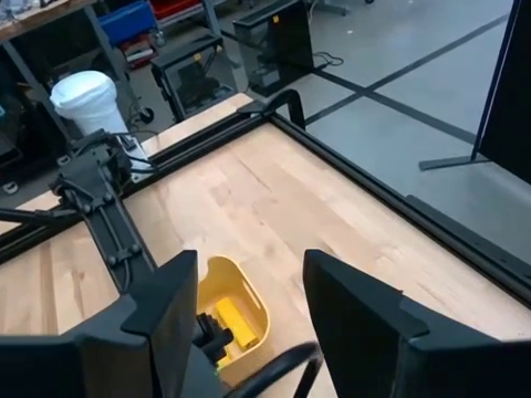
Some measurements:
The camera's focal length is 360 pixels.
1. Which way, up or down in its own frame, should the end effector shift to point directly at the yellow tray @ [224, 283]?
down
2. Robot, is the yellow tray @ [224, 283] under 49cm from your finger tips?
yes
